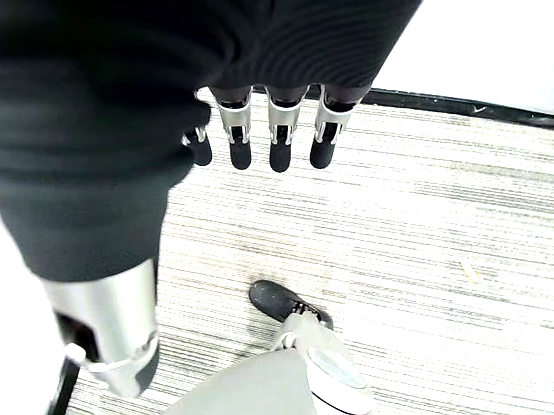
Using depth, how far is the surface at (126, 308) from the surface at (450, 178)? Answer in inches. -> 29.5
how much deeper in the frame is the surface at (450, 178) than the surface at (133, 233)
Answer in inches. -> 22.8
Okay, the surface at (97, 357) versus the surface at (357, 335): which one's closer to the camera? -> surface at (97, 357)
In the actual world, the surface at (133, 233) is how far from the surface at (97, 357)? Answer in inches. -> 1.3
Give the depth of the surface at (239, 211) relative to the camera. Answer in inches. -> 26.0
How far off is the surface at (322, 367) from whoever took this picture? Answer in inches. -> 10.2
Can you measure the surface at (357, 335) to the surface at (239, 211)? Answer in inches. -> 14.7
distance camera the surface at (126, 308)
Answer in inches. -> 2.5
